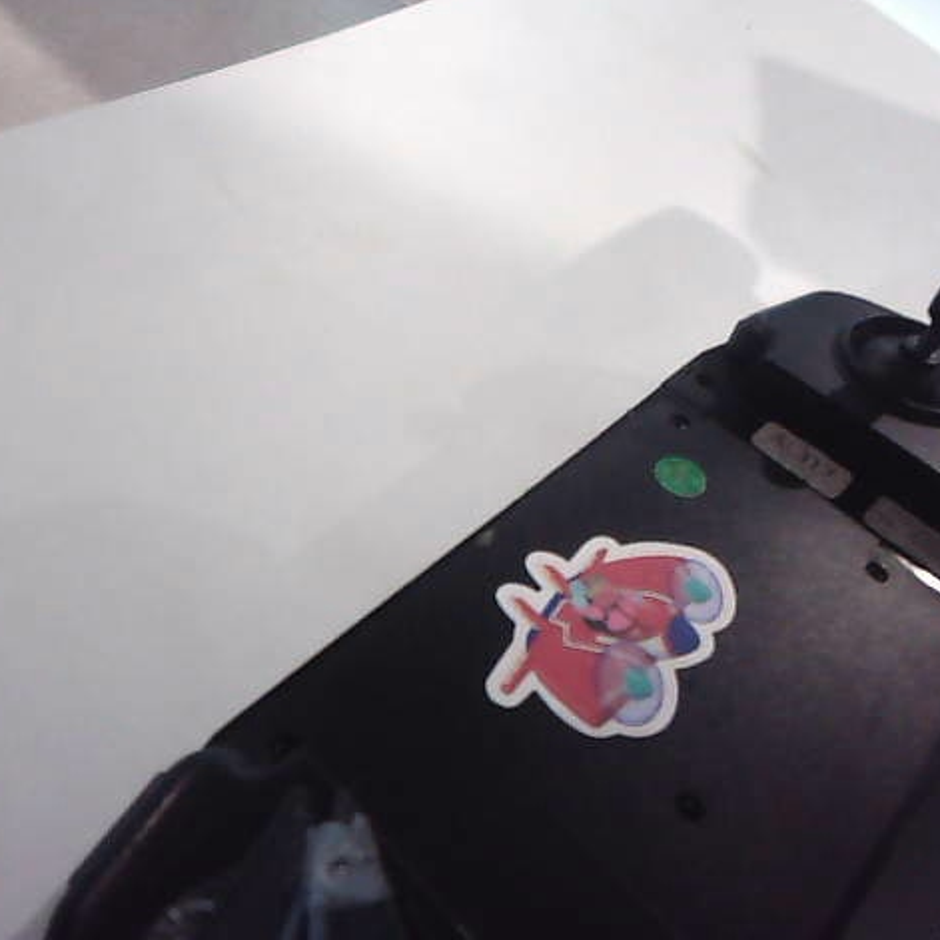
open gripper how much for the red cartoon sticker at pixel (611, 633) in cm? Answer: 3.4
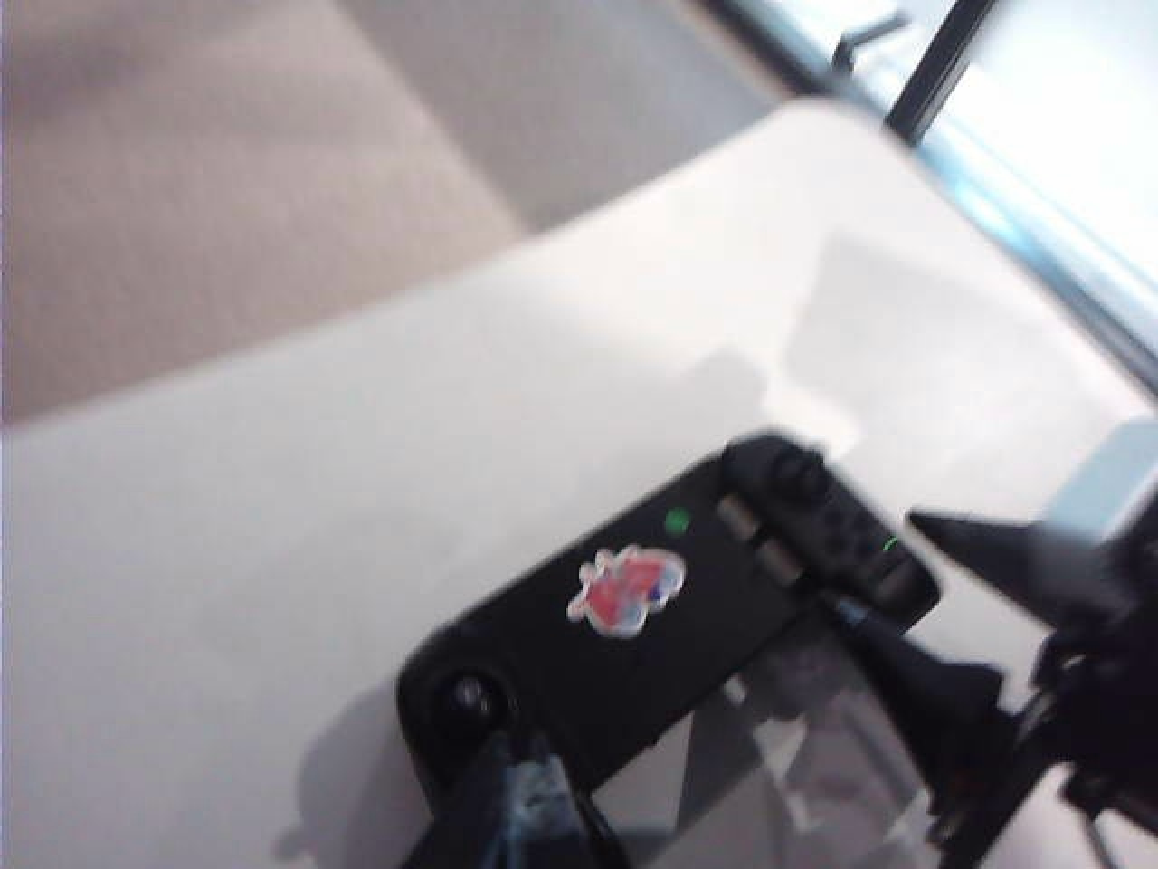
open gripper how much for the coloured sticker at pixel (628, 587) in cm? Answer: 3.6
